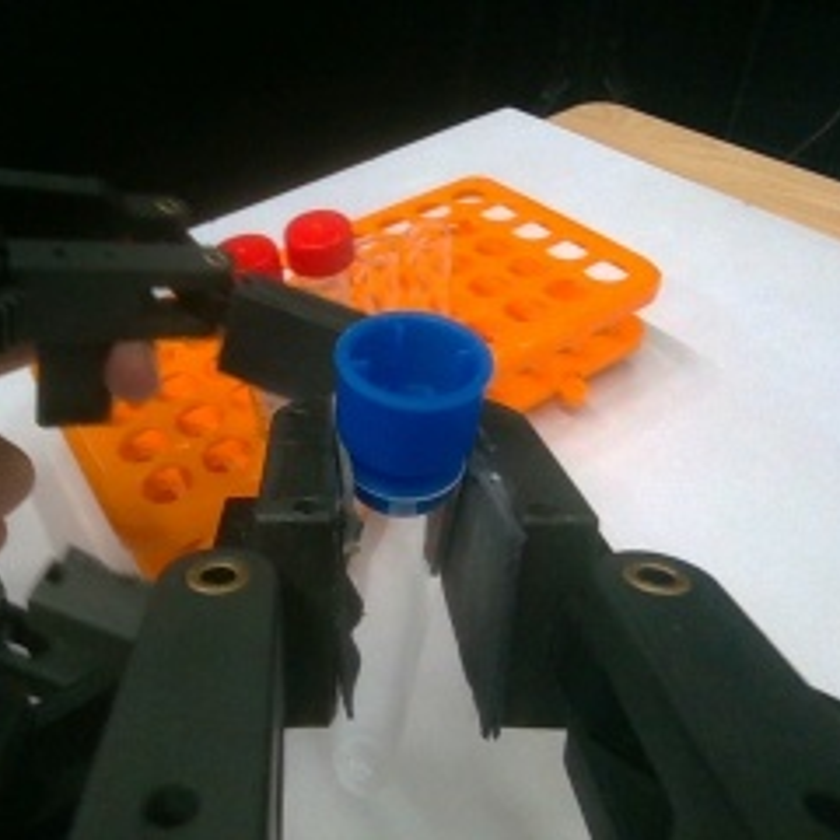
<question>how wide would u say the cap @ (414, 362) is
[mm]</question>
<answer>12 mm.</answer>
<question>Work out how long the cap @ (414, 362) is. [mm]</question>
<answer>20 mm.</answer>
